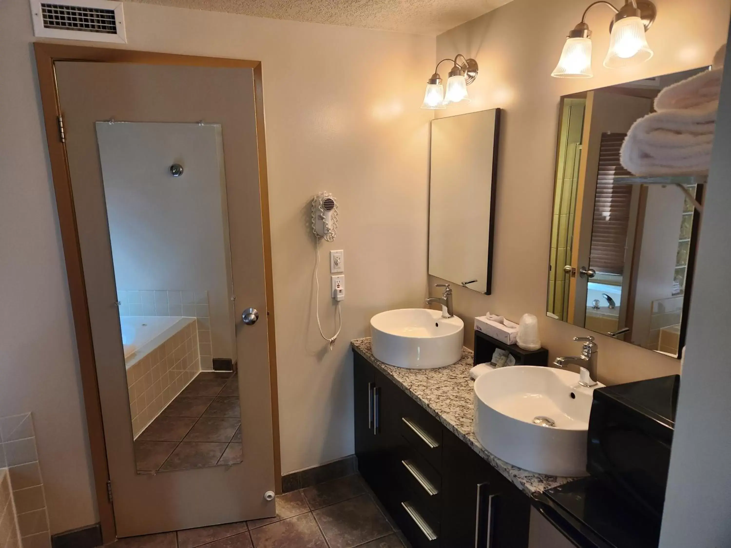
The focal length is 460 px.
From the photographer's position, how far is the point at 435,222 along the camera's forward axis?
2.43 meters

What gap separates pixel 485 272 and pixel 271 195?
104 cm

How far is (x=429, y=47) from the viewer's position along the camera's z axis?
2301 millimetres

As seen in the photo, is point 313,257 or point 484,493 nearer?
point 484,493

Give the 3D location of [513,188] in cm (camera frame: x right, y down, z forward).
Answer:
(63, -36, 194)

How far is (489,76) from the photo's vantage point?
2.01 meters

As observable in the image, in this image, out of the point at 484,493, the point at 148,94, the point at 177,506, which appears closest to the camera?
the point at 484,493

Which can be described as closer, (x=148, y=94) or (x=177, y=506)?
(x=148, y=94)

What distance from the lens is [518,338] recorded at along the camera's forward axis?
185cm

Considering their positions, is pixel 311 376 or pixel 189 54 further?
pixel 311 376

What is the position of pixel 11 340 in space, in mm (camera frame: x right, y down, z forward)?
(-1418, 267, 1843)

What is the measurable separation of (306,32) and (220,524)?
7.62 feet

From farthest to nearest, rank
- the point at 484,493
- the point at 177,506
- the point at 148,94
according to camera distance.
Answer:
1. the point at 177,506
2. the point at 148,94
3. the point at 484,493

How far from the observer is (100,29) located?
176cm

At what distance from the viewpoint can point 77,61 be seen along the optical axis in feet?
5.69

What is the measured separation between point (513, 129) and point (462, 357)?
1.06m

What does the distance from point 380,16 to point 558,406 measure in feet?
5.74

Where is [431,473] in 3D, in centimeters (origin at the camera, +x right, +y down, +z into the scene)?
(26, 78, 179)

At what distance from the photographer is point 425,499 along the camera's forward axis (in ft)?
6.03

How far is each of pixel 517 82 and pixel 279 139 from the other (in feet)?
3.42

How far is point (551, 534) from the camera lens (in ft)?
3.92

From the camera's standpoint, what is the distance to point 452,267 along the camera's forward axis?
2.34 metres

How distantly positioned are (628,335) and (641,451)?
19.8 inches
